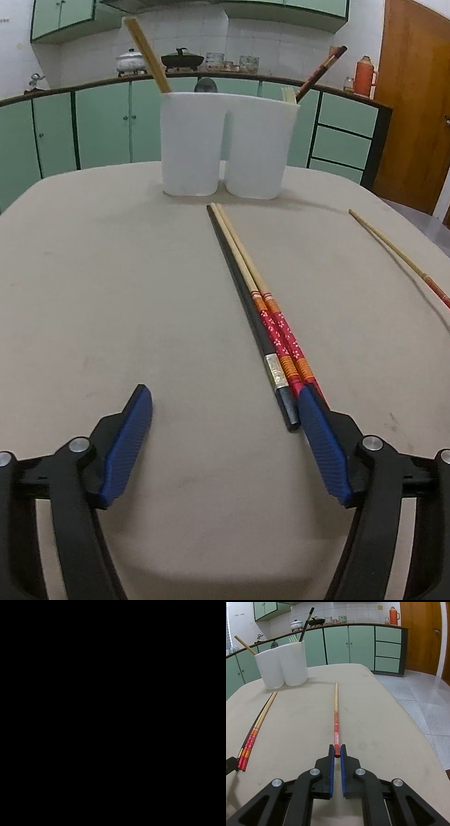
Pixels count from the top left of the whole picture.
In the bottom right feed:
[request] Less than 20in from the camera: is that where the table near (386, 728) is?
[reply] yes
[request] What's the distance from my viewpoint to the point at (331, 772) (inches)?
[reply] approximately 3.0in
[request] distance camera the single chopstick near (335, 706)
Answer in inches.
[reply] approximately 8.7in
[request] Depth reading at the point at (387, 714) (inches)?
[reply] approximately 7.8in
